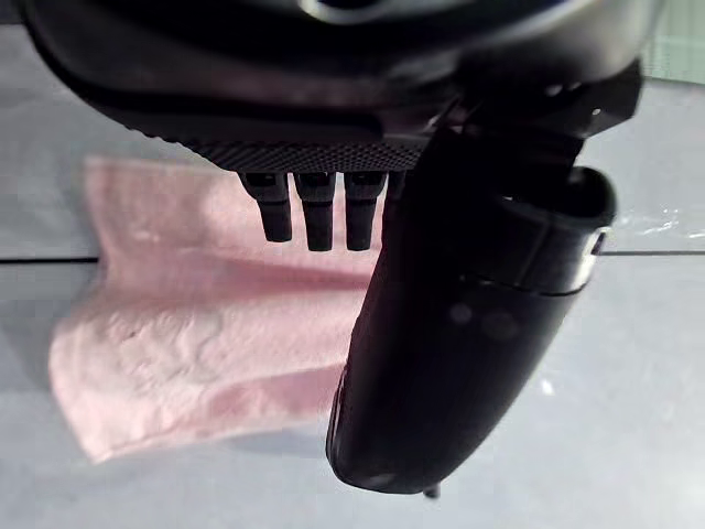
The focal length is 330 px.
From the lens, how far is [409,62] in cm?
4.2

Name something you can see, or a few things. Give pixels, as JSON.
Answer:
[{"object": "towel", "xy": [209, 342]}]

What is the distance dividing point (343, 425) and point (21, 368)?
1.365 ft

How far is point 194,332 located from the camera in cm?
23.9

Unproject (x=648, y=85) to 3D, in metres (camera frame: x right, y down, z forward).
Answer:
(0.293, -0.202, 0.348)

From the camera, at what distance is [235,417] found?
0.303 m

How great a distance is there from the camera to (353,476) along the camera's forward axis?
0.073 m

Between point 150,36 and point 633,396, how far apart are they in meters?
0.559

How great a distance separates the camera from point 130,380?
0.243 m

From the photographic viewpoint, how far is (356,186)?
0.121m

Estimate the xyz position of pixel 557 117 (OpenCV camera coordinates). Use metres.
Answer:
(0.026, -0.022, 0.046)

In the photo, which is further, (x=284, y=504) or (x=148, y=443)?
(x=284, y=504)

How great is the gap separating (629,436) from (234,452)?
1.593ft

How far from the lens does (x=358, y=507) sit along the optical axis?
0.382 m

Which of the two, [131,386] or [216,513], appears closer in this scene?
[131,386]

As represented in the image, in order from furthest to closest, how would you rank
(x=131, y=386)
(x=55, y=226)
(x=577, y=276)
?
(x=55, y=226) → (x=131, y=386) → (x=577, y=276)

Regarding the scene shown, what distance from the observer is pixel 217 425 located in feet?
0.990

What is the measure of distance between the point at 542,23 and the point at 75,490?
497mm
